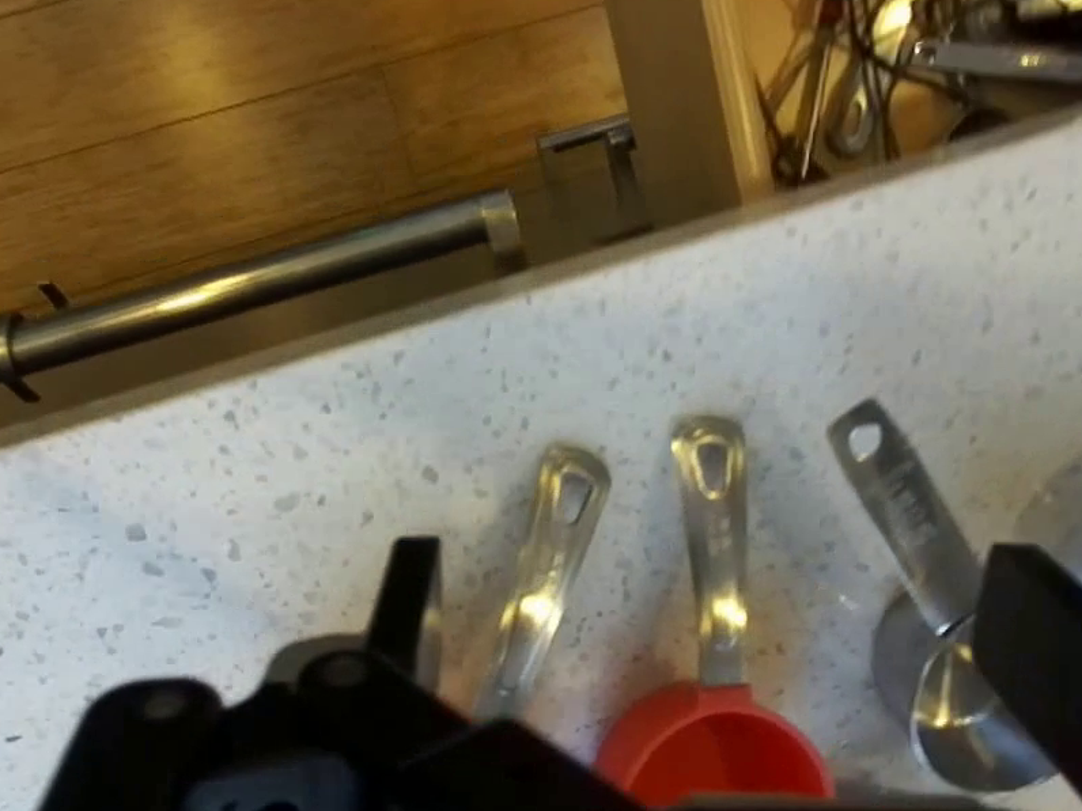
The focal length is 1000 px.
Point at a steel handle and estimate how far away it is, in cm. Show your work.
Position in the image: (874, 453)
Opposite edges: (878, 530), (938, 496)
Span in pixels = √((938 − 878)² + (530 − 496)²) = 69 px
True span ≈ 1.8 cm
Depth = focal length × true span ÷ span in pixels = 1000 × 1.8 ÷ 69 = 26.1 cm
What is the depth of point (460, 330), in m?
0.252
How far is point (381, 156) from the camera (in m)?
1.119
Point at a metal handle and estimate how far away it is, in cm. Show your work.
Position in the image: (706, 436)
Opposite edges: (706, 416), (718, 684)
Span in pixels = √((718 − 706)² + (684 − 416)²) = 268 px
True span ≈ 7.4 cm
Depth = focal length × true span ÷ span in pixels = 1000 × 7.4 ÷ 268 = 27.6 cm
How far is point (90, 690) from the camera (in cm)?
26.3
